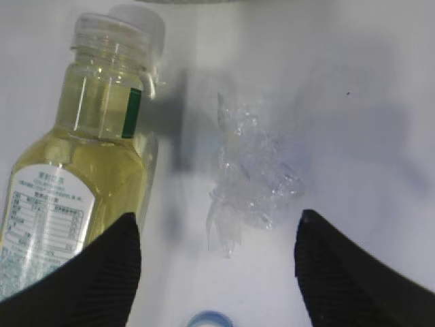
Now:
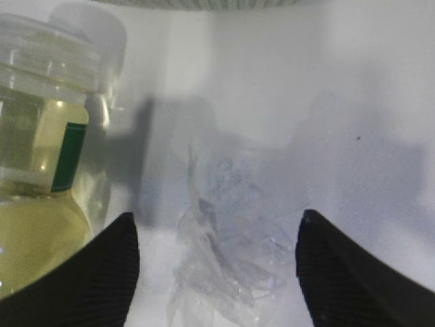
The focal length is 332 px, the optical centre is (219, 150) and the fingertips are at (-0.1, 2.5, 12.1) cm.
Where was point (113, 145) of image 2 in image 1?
[159, 110]
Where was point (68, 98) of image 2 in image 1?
[130, 71]
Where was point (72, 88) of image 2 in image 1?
[132, 64]
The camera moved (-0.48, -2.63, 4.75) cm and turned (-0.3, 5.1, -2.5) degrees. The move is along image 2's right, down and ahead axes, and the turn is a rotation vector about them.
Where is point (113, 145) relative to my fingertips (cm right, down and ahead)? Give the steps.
Same point in image 1: (159, 110)
Lens distortion: small
With the camera's turn undone = (159, 110) rotated by (0.3, -5.1, 2.5) degrees = (130, 104)
Shift in y = 104 - 145 = -41 px
Pixels from centre = 104 - 150 = -46 px
Depth = (focal length * move down - pixels from centre * move ahead) / shift = (332 * (-2.63) - (-46) * 4.75) / (-41) = (-873.16 - (-218.5)) / (-41) = -654.66 / (-41) = 16.0 cm
Right of the camera = (x - centre x) * depth / focal length = (113 - 219) * 16.0 / 332 = -5.1 cm
Down from the camera = (y - centre y) * depth / focal length = (145 - 150) * 16.0 / 332 = -0.2 cm
From the fingertips = (right, down, depth) - fingertips = (-5.1, -0.2, 16.0) - (-0.1, 2.5, 12.1) = (-5.0, -2.7, 3.9) cm
Between the fingers? no
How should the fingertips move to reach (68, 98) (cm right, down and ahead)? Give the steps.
Same point in image 1: (130, 71)
Lens distortion: small
With the camera's turn undone = (130, 71) rotated by (0.3, -5.1, 2.5) degrees = (101, 62)
Shift in y = 62 - 98 = -36 px
Pixels from centre = 62 - 150 = -88 px
Depth = (focal length * move down - pixels from centre * move ahead) / shift = (332 * (-2.63) - (-88) * 4.75) / (-36) = (-873.16 - (-418)) / (-36) = -455.16 / (-36) = 12.6 cm
Right of the camera = (x - centre x) * depth / focal length = (68 - 219) * 12.6 / 332 = -5.7 cm
Down from the camera = (y - centre y) * depth / focal length = (98 - 150) * 12.6 / 332 = -2.0 cm
From the fingertips = (right, down, depth) - fingertips = (-5.7, -2.0, 12.6) - (-0.1, 2.5, 12.1) = (-5.6, -4.5, 0.5) cm
Between the fingers? no
